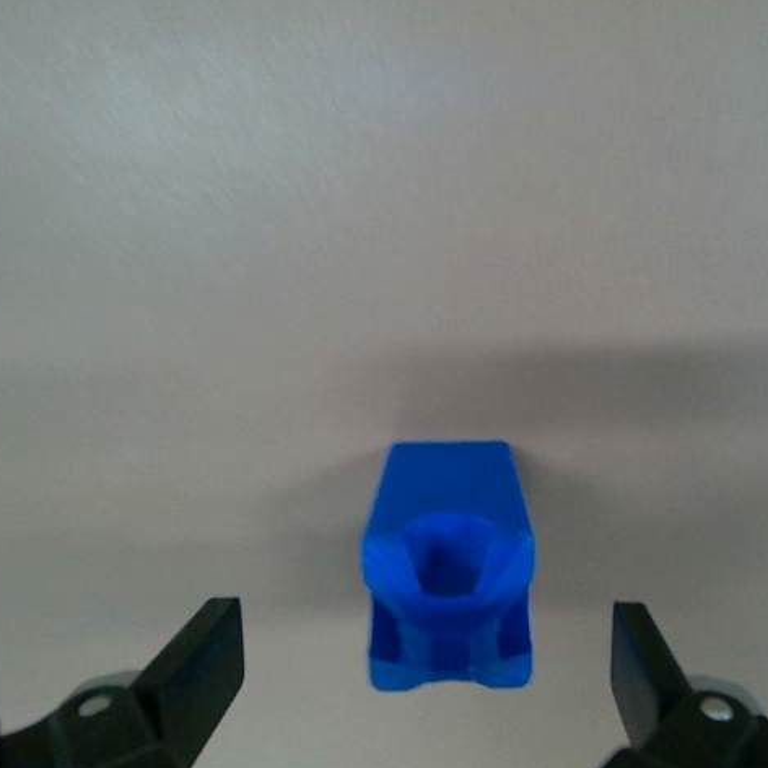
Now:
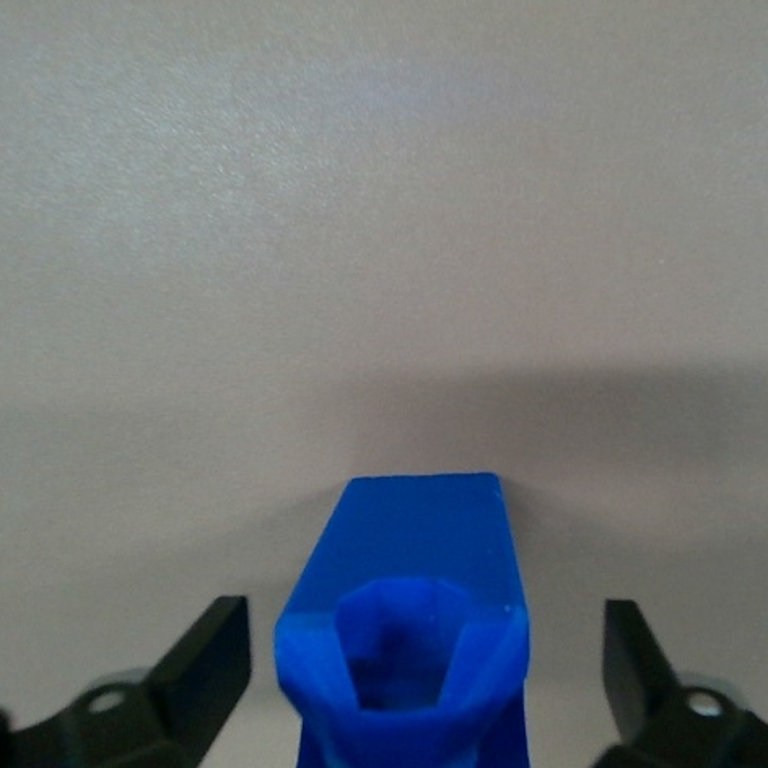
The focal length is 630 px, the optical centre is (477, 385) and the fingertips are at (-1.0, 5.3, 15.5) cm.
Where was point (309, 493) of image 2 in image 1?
[359, 454]
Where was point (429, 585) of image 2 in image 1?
[464, 519]
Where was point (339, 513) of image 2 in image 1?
[389, 469]
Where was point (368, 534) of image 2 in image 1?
[415, 484]
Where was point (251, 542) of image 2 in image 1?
[313, 493]
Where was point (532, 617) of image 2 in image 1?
[537, 544]
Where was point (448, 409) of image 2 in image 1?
[470, 387]
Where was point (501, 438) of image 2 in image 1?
[513, 409]
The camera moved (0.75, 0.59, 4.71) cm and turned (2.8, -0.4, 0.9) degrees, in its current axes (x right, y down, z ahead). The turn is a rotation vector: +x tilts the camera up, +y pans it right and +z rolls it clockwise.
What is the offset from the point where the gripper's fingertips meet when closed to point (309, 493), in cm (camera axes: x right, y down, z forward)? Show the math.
Same point in image 1: (359, 454)
Lens distortion: small
Without the rotation = (359, 454) rotated by (-2.8, 0.4, -0.9) degrees = (364, 487)
Shift in x = 364 − 309 = 55 px
Pixels from centre = 364 − 477 = -113 px
Depth = (focal length × move right − pixels from centre × move ahead) ÷ shift = (630 × 0.75 − (-113) × 4.71) ÷ 55 = (472.5 − (-532.23)) ÷ 55 = 1004.73 ÷ 55 = 18.3 cm
Right of the camera = (x − centre x) × depth ÷ focal length = (309 − 477) × 18.3 ÷ 630 = -4.9 cm
Down from the camera = (y − centre y) × depth ÷ focal length = (493 − 385) × 18.3 ÷ 630 = 3.1 cm
From the fingertips = (right, down, depth) − fingertips = (-4.9, 3.1, 18.3) − (-1.0, 5.3, 15.5) = (-3.9, -2.2, 2.8) cm
Would the fingertips close on that exact spot? no
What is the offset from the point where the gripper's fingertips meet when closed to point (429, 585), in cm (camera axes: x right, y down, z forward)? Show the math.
Same point in image 1: (464, 519)
Lens distortion: small
Without the rotation = (464, 519) rotated by (-2.8, 0.4, -0.9) degrees = (471, 552)
Shift in x = 471 − 429 = 42 px
Pixels from centre = 471 − 477 = -6 px
Depth = (focal length × move right − pixels from centre × move ahead) ÷ shift = (630 × 0.75 − (-6) × 4.71) ÷ 42 = (472.5 − (-28.26)) ÷ 42 = 500.76 ÷ 42 = 11.9 cm
Right of the camera = (x − centre x) × depth ÷ focal length = (429 − 477) × 11.9 ÷ 630 = -0.9 cm
Down from the camera = (y − centre y) × depth ÷ focal length = (585 − 385) × 11.9 ÷ 630 = 3.8 cm
From the fingertips = (right, down, depth) − fingertips = (-0.9, 3.8, 11.9) − (-1.0, 5.3, 15.5) = (0.1, -1.5, -3.6) cm
Would the fingertips close on that exact spot? no
